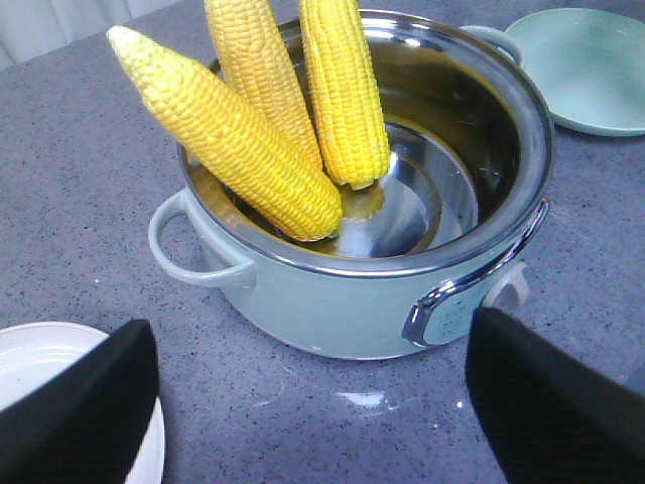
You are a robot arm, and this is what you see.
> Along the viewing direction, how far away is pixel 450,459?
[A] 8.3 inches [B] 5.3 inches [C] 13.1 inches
C
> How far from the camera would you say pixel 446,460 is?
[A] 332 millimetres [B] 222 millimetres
A
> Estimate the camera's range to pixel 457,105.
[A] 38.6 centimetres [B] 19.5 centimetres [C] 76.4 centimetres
A
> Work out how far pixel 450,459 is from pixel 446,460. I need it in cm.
0.3 centimetres
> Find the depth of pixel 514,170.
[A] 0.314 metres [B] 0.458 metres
A
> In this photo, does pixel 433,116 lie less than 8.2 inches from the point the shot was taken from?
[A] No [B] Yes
A
